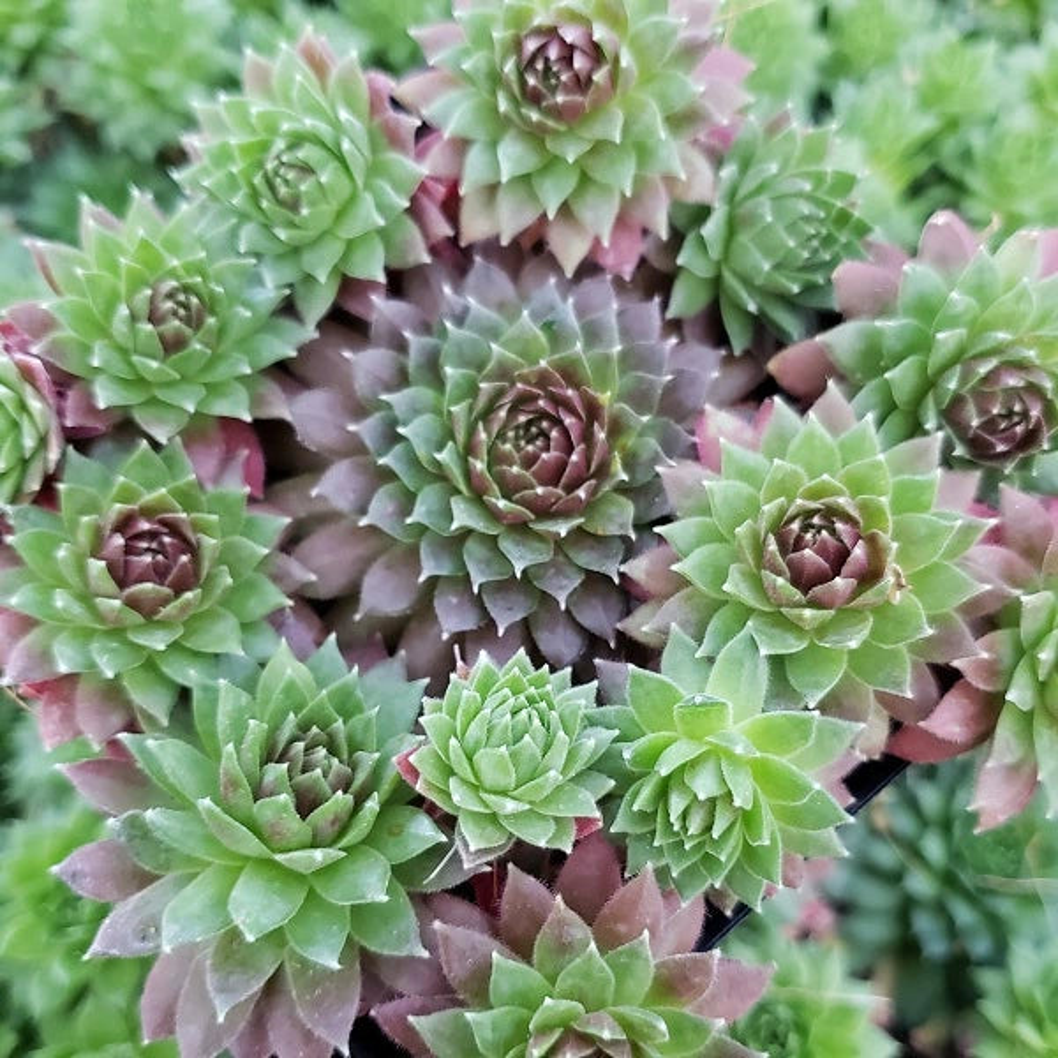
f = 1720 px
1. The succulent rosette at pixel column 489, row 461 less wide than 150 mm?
yes
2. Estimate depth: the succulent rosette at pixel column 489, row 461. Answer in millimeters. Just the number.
301
